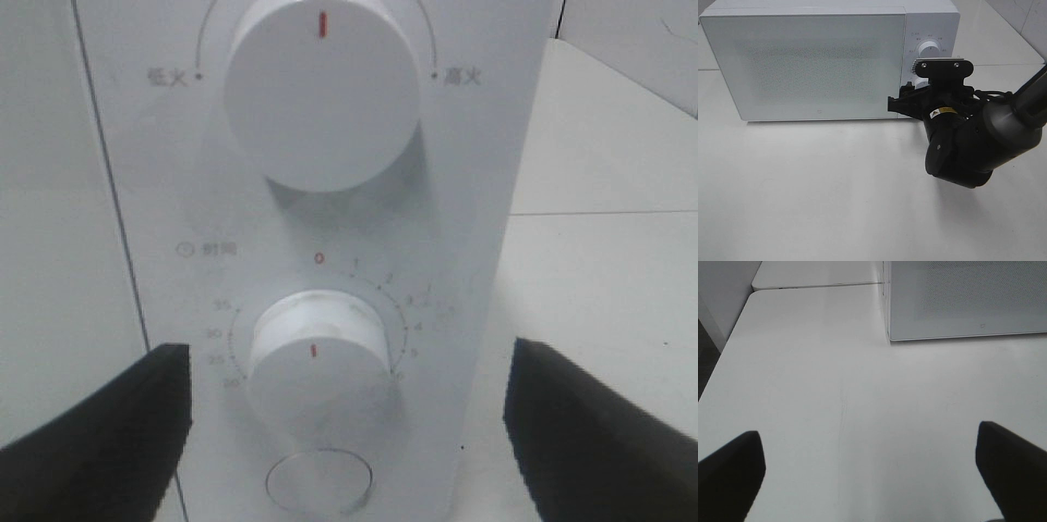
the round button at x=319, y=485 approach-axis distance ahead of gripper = 4.0 cm.
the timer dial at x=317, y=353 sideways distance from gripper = Left 0.7 cm.
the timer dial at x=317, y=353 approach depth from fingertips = 1.0 cm.
